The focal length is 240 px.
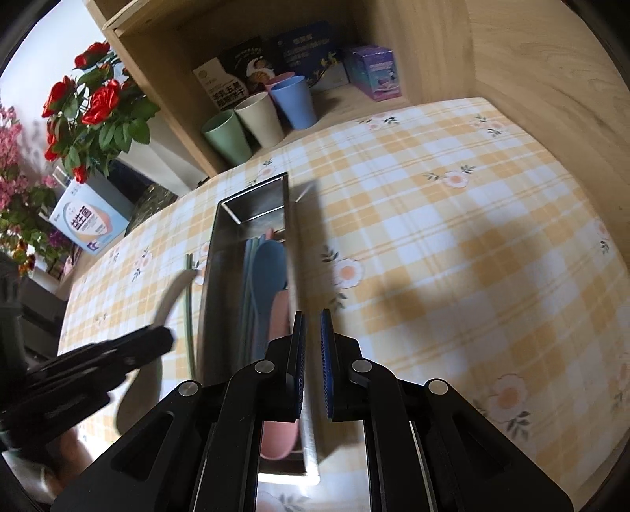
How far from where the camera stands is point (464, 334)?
15.3cm

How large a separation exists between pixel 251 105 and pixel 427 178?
12.60 inches

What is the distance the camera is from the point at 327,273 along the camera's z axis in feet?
0.732

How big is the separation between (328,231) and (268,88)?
1.238 ft

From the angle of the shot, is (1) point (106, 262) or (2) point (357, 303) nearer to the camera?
(2) point (357, 303)

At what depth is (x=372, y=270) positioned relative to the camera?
0.686 feet

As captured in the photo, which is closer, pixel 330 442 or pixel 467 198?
pixel 330 442

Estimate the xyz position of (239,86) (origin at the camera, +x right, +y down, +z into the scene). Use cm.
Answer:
(-16.4, -40.3, 43.4)

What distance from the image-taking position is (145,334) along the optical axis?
12.3 centimetres

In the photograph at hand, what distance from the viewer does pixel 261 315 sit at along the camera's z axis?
8.21 inches

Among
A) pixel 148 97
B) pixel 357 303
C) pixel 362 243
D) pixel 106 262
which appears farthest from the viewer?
pixel 106 262

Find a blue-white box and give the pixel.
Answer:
(85,223)

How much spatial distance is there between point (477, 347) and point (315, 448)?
13.4 centimetres

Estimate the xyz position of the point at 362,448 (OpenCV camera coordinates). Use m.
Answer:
(0.037, 0.133, 0.135)

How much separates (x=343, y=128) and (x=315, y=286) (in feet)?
0.906

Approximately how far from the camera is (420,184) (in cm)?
24.0

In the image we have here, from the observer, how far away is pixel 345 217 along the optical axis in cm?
25.0

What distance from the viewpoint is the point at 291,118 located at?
0.420 metres
